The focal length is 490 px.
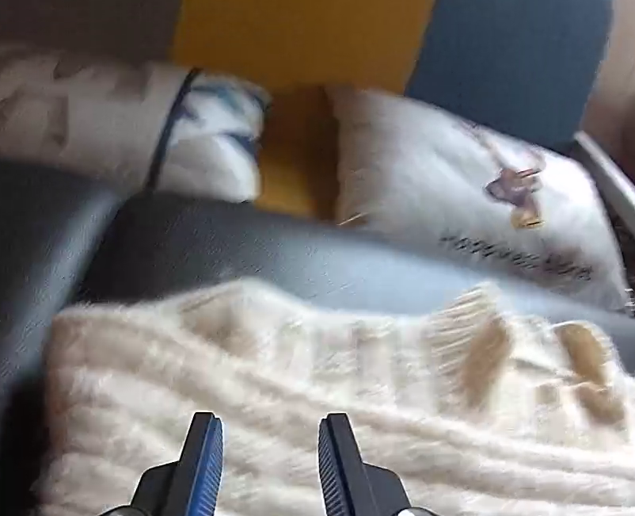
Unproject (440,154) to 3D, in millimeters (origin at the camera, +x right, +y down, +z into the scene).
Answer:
(173, -144, 655)

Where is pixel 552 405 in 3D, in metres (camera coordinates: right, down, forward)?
(0.129, 0.077, 0.233)

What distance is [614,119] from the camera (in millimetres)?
1143

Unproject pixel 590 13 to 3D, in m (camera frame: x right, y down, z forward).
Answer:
(0.535, -0.478, 0.747)

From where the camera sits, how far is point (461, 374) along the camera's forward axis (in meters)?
0.223

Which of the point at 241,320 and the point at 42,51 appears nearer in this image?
the point at 241,320

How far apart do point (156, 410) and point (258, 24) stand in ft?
2.311

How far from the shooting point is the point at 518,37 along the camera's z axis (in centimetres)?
75.7

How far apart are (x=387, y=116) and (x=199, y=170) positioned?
30.1 cm

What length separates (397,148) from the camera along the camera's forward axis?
0.646m

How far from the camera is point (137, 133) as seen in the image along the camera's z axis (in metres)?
0.515

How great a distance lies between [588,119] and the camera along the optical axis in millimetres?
1143

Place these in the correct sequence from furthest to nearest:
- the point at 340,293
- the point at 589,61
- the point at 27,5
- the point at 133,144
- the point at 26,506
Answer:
the point at 589,61 > the point at 27,5 > the point at 133,144 > the point at 340,293 > the point at 26,506

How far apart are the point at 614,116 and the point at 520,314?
1.173 m

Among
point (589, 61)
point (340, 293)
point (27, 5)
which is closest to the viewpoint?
point (340, 293)

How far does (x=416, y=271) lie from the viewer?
0.307 metres

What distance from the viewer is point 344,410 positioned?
18.6 cm

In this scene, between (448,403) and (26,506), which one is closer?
(26,506)

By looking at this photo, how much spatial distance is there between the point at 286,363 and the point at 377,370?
43mm

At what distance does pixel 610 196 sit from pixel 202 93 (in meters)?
0.706

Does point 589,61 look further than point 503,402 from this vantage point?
Yes

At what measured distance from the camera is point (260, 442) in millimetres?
163

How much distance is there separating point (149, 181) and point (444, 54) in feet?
1.780
